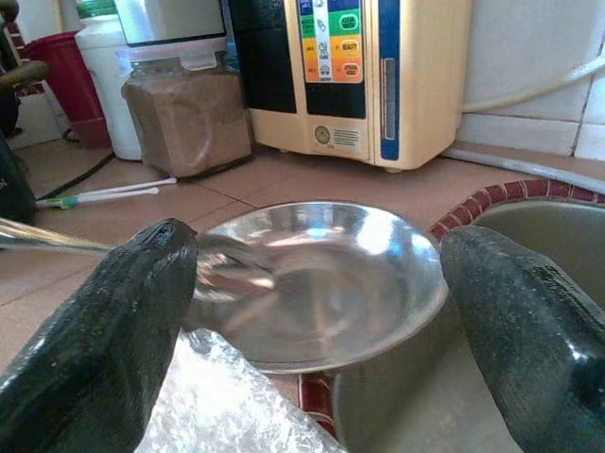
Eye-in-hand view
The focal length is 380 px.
<question>Which is nearer to the camera, would you say: point (355,321) or point (368,58)?</question>
<answer>point (355,321)</answer>
<question>Please give distance of the cream appliance seen at (365,67) from point (464,411). Report lengths in m.</question>
<answer>0.307m</answer>
<question>Depth to the cream appliance seen at (365,67), please. Report lengths in m.</question>
<answer>0.324m</answer>
